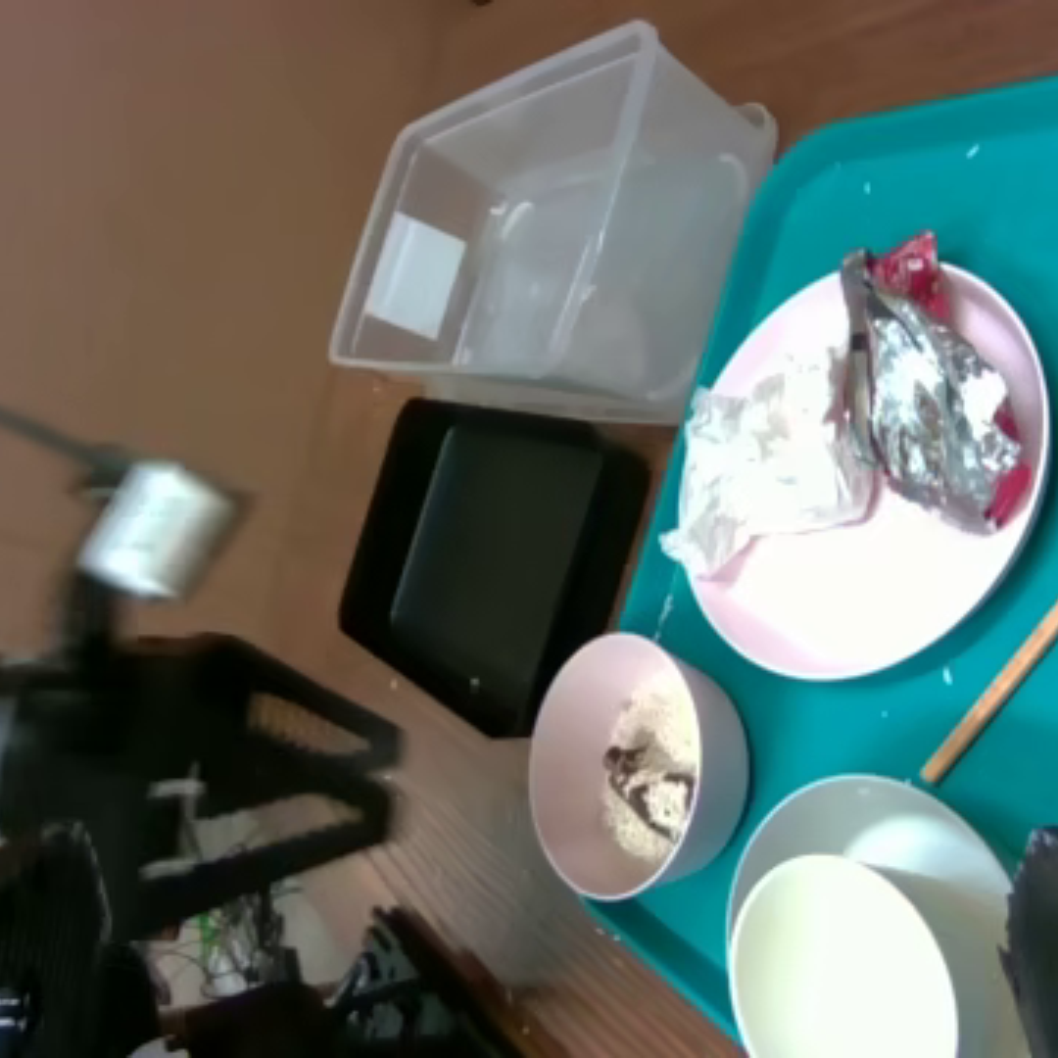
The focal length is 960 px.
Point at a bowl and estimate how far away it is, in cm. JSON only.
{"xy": [624, 665], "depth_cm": 47.8}
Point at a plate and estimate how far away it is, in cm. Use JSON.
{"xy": [833, 601], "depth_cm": 41.3}
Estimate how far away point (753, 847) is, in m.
0.365
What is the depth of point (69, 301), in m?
0.813
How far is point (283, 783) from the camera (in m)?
0.274
